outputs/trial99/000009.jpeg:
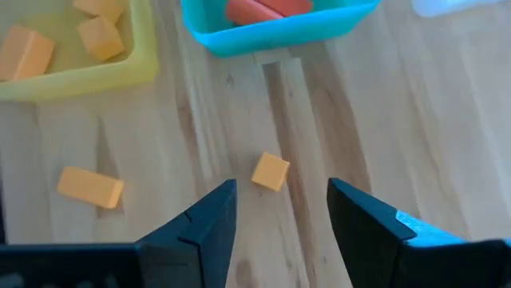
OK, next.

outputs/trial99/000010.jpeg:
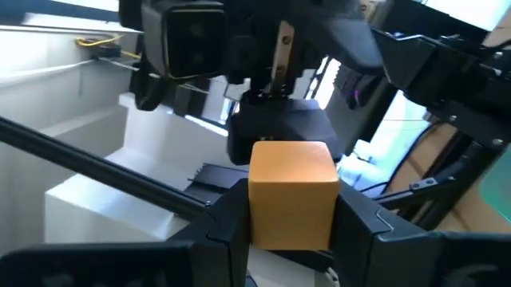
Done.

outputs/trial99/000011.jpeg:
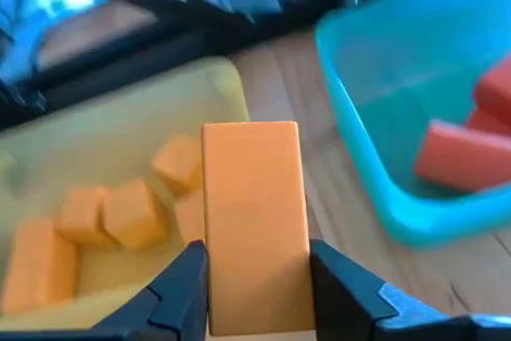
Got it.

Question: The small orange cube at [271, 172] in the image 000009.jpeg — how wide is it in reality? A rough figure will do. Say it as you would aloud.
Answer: Thirty-one millimetres

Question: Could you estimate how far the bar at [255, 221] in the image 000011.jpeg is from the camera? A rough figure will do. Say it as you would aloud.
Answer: One hundred millimetres

